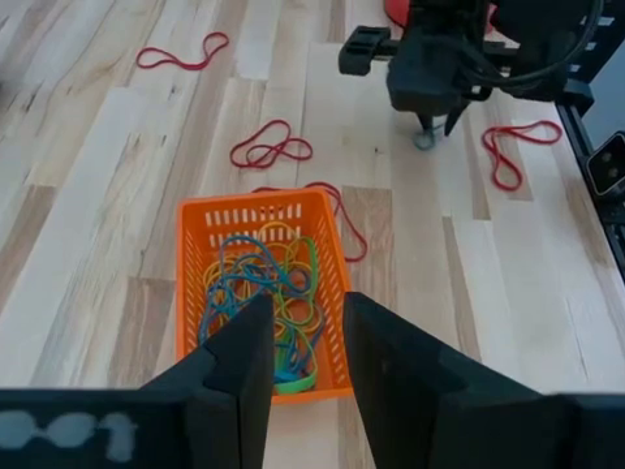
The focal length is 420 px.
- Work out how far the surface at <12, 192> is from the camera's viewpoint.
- 370 mm
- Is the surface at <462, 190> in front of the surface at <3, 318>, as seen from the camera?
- no
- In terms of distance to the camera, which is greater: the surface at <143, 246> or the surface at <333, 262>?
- the surface at <143, 246>
